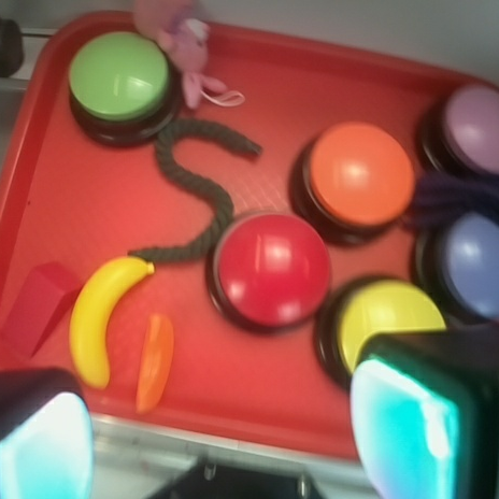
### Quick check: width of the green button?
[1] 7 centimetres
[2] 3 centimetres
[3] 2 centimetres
1

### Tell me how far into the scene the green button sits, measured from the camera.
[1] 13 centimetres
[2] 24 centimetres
2

